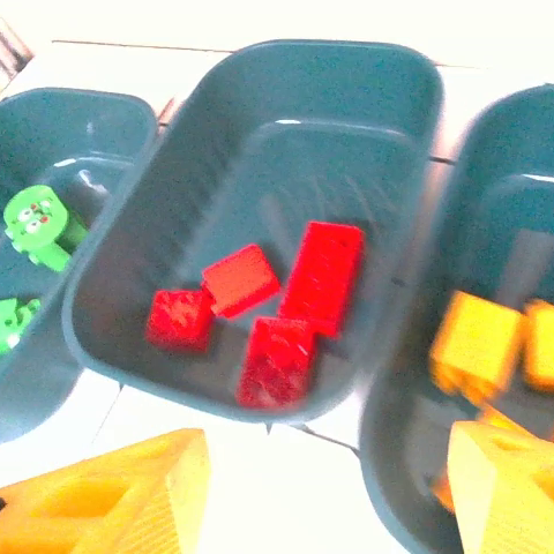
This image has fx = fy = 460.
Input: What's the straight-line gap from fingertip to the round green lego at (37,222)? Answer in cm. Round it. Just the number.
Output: 30
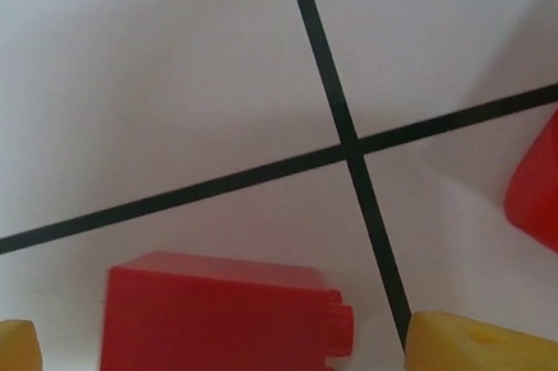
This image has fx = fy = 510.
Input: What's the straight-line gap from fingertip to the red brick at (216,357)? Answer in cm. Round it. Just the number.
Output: 1
